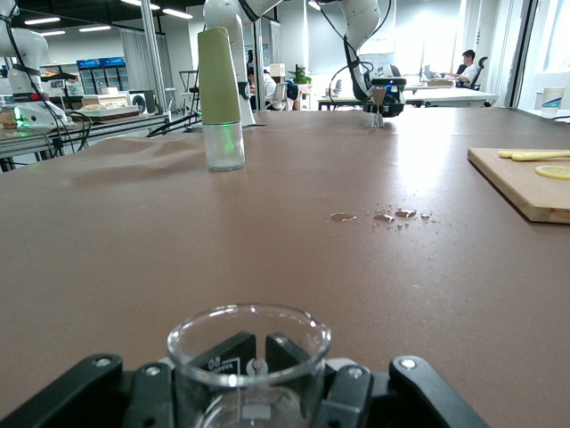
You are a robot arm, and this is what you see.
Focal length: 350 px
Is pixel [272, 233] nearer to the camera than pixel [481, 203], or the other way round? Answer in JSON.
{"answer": "pixel [272, 233]"}
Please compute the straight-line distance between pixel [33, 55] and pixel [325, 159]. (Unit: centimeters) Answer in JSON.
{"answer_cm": 146.8}
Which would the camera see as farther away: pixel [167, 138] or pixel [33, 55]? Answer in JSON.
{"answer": "pixel [33, 55]"}
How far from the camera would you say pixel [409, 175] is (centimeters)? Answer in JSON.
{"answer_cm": 55.6}
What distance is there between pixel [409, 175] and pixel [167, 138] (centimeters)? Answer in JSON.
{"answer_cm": 73.0}
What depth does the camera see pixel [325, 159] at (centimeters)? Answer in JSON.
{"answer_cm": 68.7}
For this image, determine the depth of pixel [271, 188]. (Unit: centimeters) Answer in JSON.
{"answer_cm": 51.5}
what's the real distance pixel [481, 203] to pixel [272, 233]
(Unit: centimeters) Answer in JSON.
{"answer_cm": 26.2}
